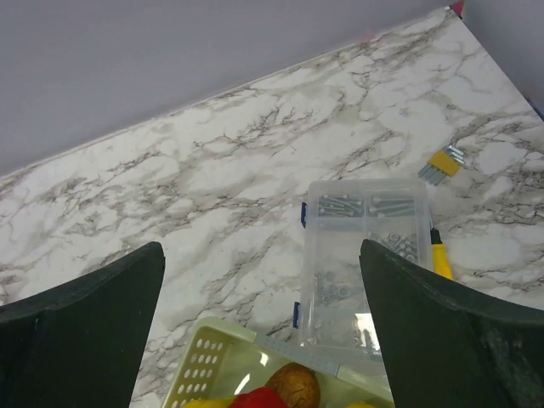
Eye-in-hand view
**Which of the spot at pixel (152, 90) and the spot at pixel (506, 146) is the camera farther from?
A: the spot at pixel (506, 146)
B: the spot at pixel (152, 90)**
B

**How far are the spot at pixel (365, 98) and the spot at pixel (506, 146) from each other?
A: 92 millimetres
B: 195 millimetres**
B

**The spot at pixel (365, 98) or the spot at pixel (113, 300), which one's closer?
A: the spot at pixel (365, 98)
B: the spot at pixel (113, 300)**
B

